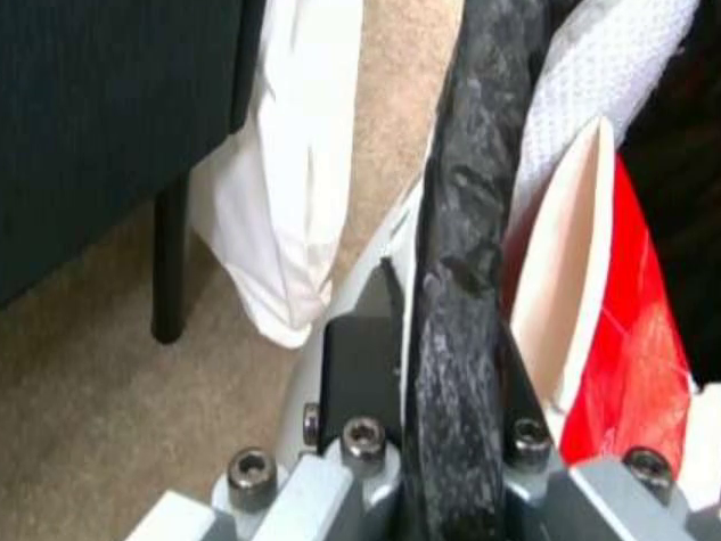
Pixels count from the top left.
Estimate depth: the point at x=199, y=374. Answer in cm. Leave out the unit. 46.9
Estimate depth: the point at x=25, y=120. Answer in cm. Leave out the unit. 20.7
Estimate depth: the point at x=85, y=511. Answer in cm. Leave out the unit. 39.5
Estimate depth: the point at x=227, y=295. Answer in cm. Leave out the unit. 51.0
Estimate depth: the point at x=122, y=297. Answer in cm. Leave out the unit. 47.6
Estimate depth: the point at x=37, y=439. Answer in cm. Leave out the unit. 40.6
